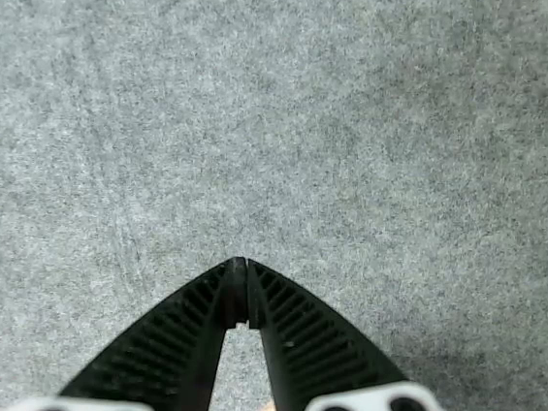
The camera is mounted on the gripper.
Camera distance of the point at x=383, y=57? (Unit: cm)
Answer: 21.1 cm
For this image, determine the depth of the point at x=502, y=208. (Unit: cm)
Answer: 21.8 cm
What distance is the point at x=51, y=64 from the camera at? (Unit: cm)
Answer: 21.9 cm
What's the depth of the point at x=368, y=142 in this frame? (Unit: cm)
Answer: 21.7 cm
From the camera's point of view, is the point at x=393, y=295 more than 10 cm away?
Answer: yes
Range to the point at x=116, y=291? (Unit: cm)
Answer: 23.7 cm
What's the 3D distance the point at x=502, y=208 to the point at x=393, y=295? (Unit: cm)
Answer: 6.7 cm
